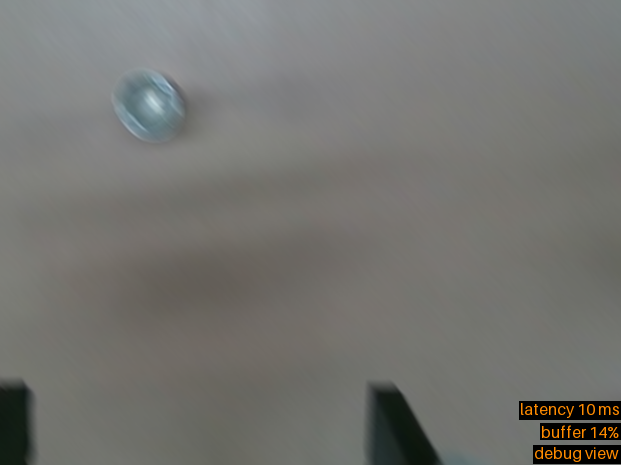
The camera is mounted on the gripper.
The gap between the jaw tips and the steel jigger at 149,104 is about 39.4cm.
